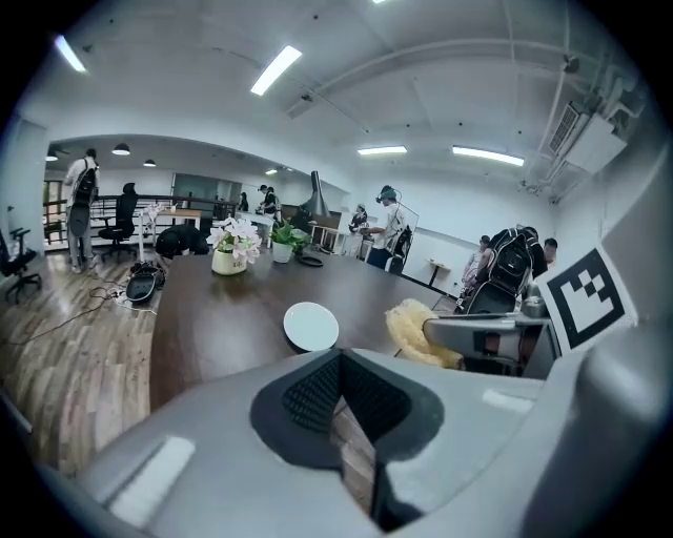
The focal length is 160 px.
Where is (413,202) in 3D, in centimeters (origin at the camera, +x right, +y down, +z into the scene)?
(197.6, -182.2, 374.2)

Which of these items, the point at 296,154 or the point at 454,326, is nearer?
the point at 454,326

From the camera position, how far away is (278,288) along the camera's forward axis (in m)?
0.49

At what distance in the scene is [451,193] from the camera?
10.385 feet

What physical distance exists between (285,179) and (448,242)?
5.04m

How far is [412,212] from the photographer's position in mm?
3318

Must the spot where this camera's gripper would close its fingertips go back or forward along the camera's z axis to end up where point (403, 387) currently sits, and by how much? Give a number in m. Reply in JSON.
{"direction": "back", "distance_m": 0.052}

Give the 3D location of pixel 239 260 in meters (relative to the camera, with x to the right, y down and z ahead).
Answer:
(-0.345, -0.041, 0.503)

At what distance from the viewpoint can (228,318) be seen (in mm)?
297

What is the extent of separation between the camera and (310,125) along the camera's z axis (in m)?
3.04

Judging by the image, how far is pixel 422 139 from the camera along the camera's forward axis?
259.6 cm

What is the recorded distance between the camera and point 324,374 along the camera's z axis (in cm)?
8.3

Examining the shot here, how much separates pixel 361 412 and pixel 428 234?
4.34 metres

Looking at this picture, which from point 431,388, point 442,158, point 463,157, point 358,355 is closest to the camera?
point 431,388

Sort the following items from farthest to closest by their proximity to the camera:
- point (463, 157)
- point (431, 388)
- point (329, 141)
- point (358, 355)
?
1. point (329, 141)
2. point (463, 157)
3. point (358, 355)
4. point (431, 388)

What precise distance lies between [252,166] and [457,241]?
578.0cm

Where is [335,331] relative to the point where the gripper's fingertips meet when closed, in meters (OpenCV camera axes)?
(-0.013, 0.081, 0.235)

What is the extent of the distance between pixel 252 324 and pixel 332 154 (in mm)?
4931

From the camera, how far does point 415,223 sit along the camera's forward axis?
353.4cm

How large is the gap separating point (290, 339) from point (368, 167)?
542.6 centimetres

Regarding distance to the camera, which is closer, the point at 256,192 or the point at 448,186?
the point at 448,186

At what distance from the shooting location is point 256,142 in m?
2.56

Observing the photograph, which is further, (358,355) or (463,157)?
(463,157)

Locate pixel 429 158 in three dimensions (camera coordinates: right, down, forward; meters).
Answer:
(2.252, -2.811, 3.114)

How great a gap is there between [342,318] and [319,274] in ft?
1.08

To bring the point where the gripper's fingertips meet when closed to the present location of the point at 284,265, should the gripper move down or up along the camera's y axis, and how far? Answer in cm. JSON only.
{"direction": "up", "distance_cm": 8.3}

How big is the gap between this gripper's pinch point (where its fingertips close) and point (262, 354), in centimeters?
21.2
